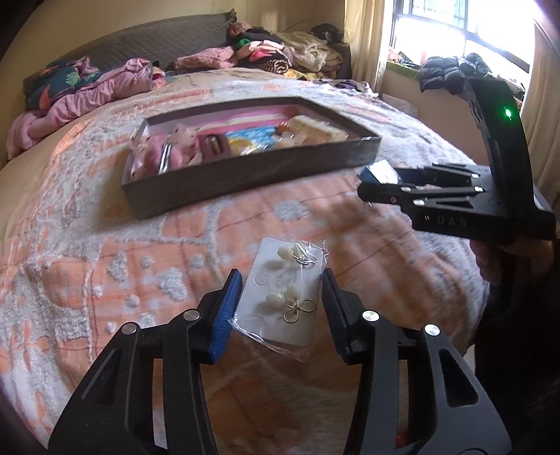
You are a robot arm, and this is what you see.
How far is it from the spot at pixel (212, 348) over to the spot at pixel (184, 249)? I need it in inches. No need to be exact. 4 in
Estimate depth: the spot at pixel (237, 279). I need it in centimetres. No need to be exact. 11 cm
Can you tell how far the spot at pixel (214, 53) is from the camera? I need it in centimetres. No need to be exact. 119 cm
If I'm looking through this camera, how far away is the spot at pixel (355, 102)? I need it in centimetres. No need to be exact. 54 cm
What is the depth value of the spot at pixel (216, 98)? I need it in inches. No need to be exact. 20 in
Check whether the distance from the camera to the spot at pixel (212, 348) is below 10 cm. yes
